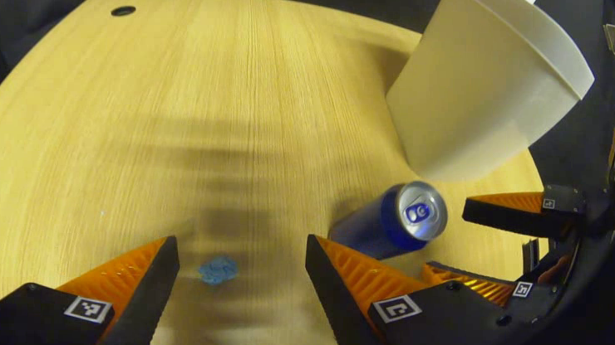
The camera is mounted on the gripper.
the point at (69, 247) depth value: 13.3 cm.
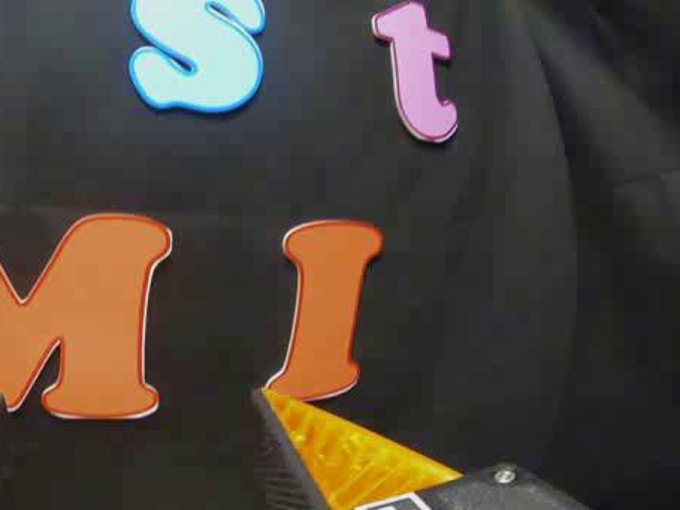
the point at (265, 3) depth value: 62.1 cm.
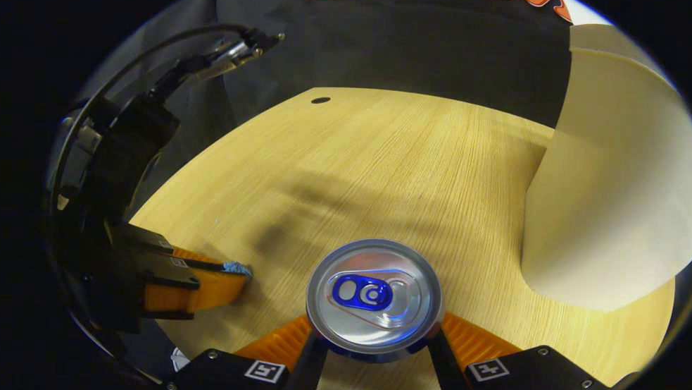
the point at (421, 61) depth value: 45.3 cm.
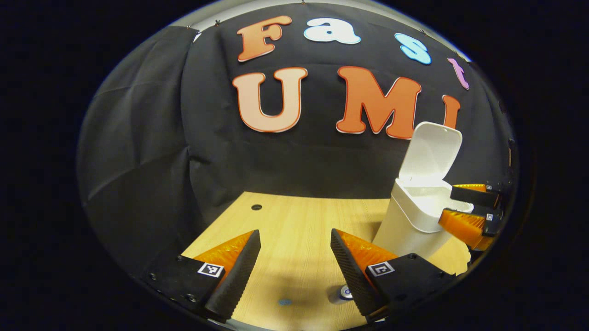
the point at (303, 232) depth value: 41.9 cm.
